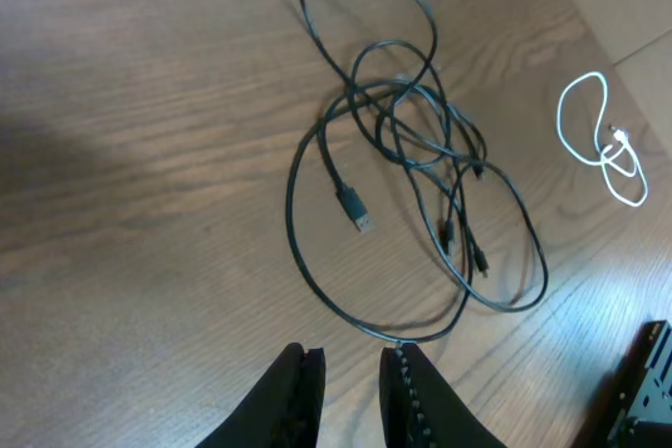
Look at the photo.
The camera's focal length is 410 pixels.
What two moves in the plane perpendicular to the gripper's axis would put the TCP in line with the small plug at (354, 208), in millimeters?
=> 1 mm right, then 75 mm down.
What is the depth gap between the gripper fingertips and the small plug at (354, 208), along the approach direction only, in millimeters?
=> Approx. 256 mm.
